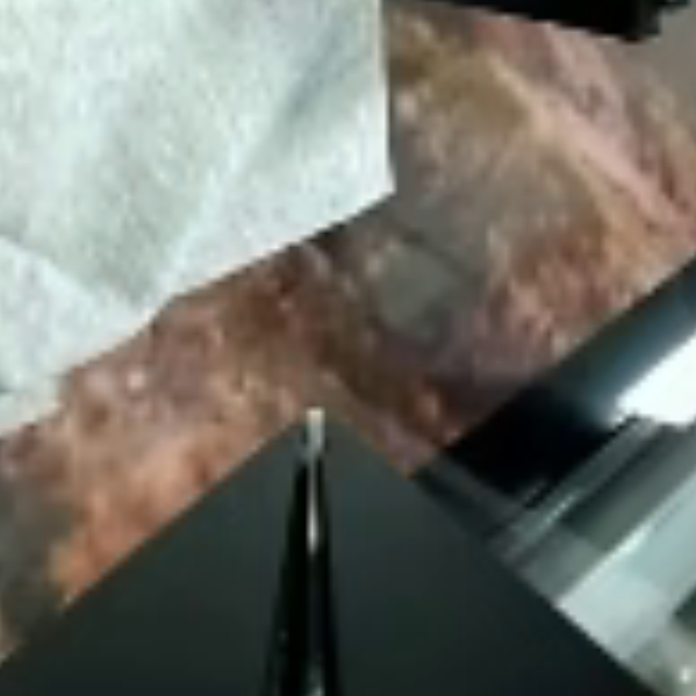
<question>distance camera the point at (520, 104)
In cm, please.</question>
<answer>56.8 centimeters</answer>
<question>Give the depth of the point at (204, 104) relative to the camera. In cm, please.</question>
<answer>45.6 centimeters</answer>
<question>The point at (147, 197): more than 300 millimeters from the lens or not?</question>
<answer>yes</answer>
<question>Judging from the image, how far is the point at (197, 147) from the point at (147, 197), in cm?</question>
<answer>2.1 centimeters</answer>
